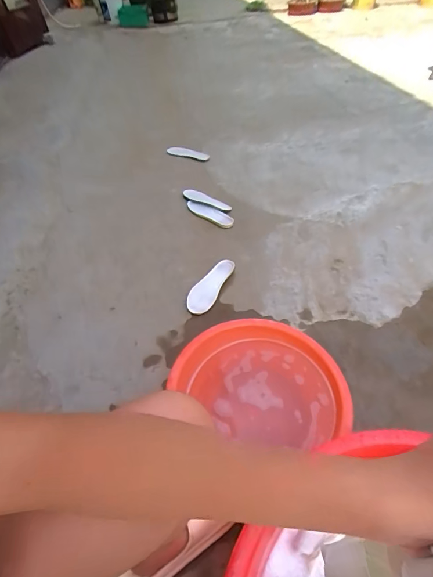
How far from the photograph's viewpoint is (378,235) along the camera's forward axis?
1.17m

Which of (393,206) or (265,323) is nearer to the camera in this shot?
(265,323)

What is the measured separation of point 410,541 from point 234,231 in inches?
43.51

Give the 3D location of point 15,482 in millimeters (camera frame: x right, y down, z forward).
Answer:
(-124, 119, 207)

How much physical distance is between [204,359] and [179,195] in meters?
0.83

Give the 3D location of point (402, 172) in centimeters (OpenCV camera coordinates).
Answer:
(82.7, -51.7, 149.3)

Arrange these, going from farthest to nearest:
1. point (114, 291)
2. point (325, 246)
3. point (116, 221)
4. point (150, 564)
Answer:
point (116, 221) > point (325, 246) > point (114, 291) > point (150, 564)

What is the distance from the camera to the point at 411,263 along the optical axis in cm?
107.7

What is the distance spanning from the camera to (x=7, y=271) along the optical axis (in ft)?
3.88

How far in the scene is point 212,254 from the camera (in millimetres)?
1184

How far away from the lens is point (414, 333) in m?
0.92

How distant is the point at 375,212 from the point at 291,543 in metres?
1.13

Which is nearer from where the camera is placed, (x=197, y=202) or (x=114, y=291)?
(x=114, y=291)

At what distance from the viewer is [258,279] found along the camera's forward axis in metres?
1.05

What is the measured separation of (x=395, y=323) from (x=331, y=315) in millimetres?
177

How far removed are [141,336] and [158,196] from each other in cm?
76.6

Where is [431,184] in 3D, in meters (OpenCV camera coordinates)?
(0.925, -0.448, 1.445)

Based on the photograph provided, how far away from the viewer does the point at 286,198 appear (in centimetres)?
135.9

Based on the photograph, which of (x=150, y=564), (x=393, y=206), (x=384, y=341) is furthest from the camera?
(x=393, y=206)

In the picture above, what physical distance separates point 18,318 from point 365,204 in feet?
4.18

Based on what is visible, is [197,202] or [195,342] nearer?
[195,342]

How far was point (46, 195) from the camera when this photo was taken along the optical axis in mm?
1557

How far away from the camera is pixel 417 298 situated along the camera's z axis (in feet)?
3.26
